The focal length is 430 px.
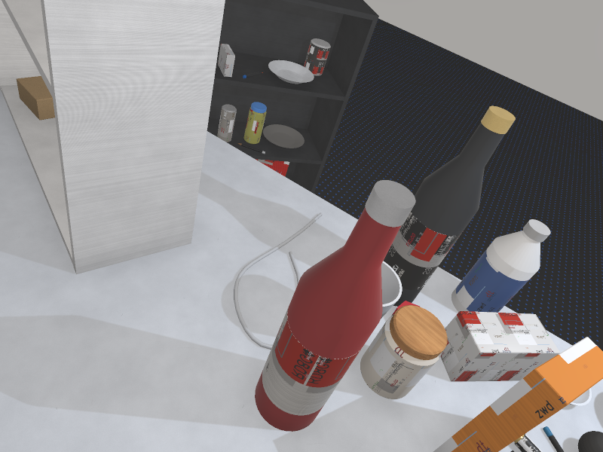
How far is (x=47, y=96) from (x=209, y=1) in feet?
1.472

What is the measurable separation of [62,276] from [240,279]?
0.716 ft

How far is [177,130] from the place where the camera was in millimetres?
471

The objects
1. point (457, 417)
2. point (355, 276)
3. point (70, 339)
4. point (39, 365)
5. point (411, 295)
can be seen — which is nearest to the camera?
point (355, 276)

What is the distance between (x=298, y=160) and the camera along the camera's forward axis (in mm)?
1664

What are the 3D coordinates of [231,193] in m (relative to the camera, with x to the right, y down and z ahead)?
(-0.118, -0.055, 0.721)

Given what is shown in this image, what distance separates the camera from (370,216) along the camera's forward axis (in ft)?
0.965

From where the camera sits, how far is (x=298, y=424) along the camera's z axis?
44.9 centimetres

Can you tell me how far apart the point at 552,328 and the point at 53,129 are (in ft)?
6.256

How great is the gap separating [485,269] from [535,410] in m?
0.266

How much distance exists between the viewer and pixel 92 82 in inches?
15.09

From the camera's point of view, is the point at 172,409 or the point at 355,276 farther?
the point at 172,409

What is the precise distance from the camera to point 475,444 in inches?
16.85

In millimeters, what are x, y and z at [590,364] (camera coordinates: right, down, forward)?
(257, 124, 382)

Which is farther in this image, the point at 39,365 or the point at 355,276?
the point at 39,365

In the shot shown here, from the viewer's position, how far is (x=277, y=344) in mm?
405

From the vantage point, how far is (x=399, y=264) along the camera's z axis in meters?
0.588
